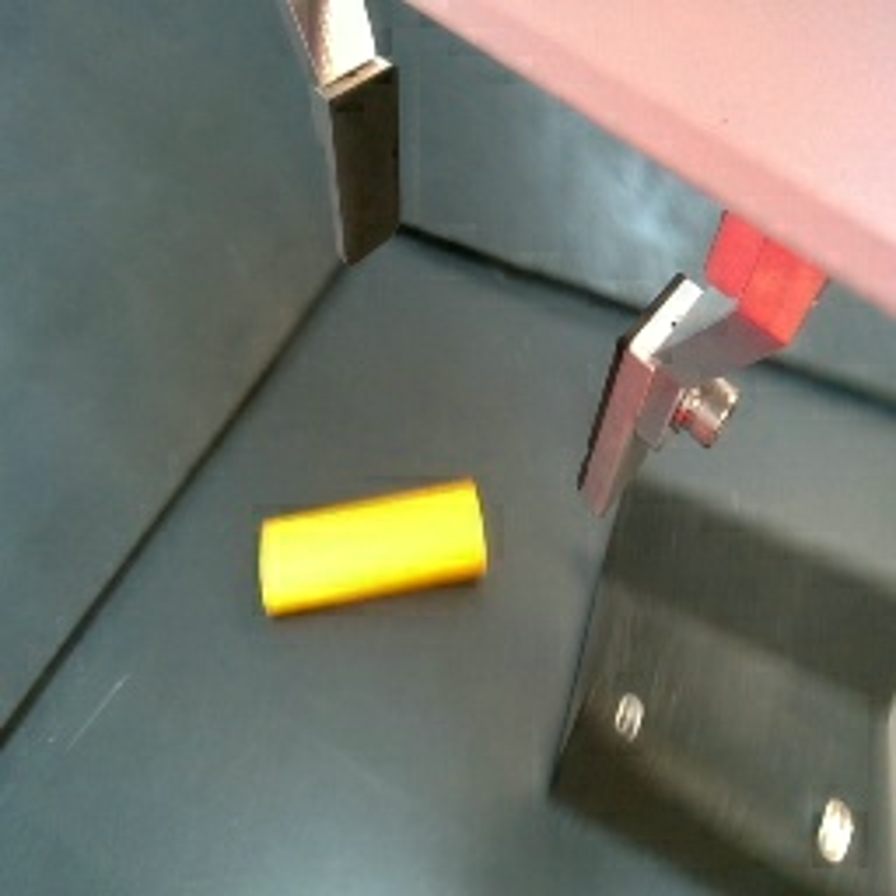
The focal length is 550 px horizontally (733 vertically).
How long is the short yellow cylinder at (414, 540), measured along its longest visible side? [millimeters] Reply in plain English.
Taking its longest dimension, the short yellow cylinder at (414, 540) measures about 98 millimeters.
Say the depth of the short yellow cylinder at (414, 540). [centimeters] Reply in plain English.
Relative to the camera, the short yellow cylinder at (414, 540) sits at a depth of 24.6 centimeters.
